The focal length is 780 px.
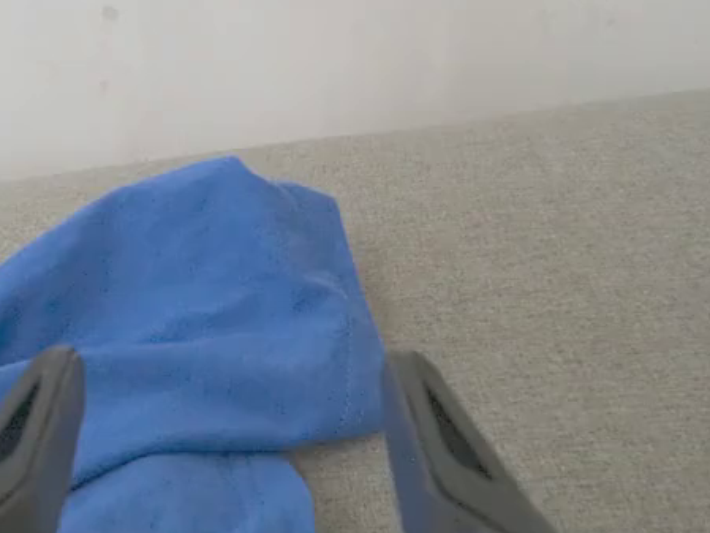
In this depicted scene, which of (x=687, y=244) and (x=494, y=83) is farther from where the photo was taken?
(x=494, y=83)

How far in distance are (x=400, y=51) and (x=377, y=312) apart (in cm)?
28.7

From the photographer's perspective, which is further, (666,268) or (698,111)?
(698,111)

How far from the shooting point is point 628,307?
0.29 m

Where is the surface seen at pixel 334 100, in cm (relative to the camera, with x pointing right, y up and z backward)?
(-1.6, 11.3, -54.7)

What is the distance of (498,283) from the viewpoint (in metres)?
0.30

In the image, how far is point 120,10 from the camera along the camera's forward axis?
49.9 centimetres

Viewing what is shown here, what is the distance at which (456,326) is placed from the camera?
0.930 ft

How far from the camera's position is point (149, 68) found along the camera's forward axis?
52.1cm

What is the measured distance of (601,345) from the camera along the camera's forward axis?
272 mm

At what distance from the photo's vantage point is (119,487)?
19.0 centimetres

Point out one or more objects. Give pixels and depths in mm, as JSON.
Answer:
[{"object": "garment", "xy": [176, 339], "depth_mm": 240}]

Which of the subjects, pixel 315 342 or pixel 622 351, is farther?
pixel 622 351

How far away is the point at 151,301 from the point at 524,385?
0.12 meters

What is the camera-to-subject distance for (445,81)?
1.789ft

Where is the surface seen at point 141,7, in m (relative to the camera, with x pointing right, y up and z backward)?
(-0.137, 0.166, -0.499)

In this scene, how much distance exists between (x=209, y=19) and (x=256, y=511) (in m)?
0.39

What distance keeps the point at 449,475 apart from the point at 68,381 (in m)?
0.05
